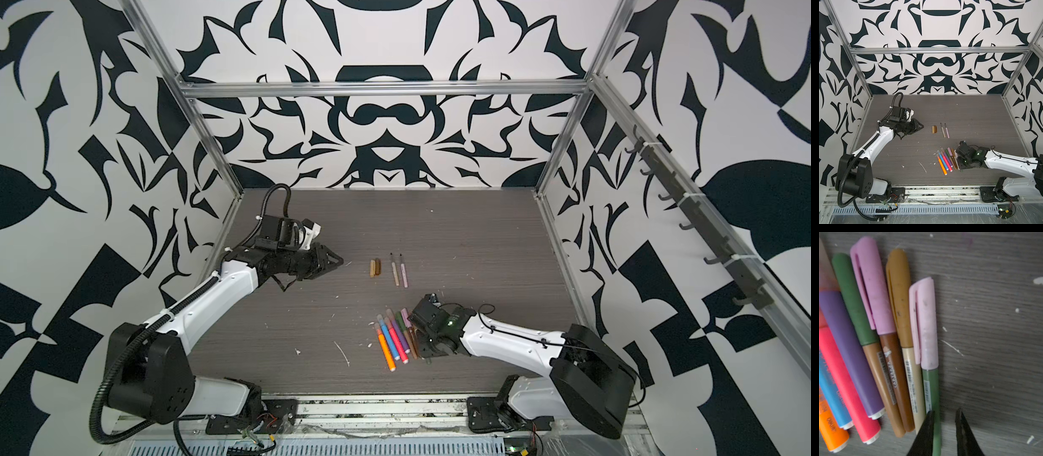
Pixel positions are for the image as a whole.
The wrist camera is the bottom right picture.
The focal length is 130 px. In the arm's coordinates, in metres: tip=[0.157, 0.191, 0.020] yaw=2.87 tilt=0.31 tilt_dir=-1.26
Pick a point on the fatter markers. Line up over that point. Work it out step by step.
Fatter markers: at (848, 341)
Where the gripper would land: (948, 404)
Gap right in the picture ≈ -0.075 m
Gap up in the picture ≈ 0.052 m
Picture right, in the arm's axes = (cos(yaw), sin(yaw)) = (cos(2.87), sin(2.87)) = (-0.963, 0.268)
Picture up, in the arm's axes = (-sin(yaw), cos(yaw)) = (-0.268, -0.963)
Move = gap right × picture right + gap up × picture up = -0.075 × (-0.963, 0.268) + 0.052 × (-0.268, -0.963) = (0.058, -0.070) m
New position = tip + move = (0.157, 0.191) + (0.058, -0.070) = (0.215, 0.121) m
Distance to move = √(0.058² + (-0.070)²) = 0.091 m
Lined up to begin with (within 0.02 m)? 0.091 ≥ 0.02, so no
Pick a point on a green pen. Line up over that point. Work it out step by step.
Green pen: at (932, 386)
Where the gripper would land: (948, 404)
Gap right in the picture ≈ -0.011 m
Gap up in the picture ≈ 0.020 m
Picture right, in the arm's axes = (cos(yaw), sin(yaw)) = (cos(2.87), sin(2.87)) = (-0.963, 0.268)
Picture up, in the arm's axes = (-sin(yaw), cos(yaw)) = (-0.268, -0.963)
Move = gap right × picture right + gap up × picture up = -0.011 × (-0.963, 0.268) + 0.020 × (-0.268, -0.963) = (0.005, -0.022) m
New position = tip + move = (0.157, 0.191) + (0.005, -0.022) = (0.162, 0.169) m
Distance to move = √(0.005² + (-0.022)²) = 0.023 m
Lined up to begin with (within 0.02 m)? 0.023 ≥ 0.02, so no
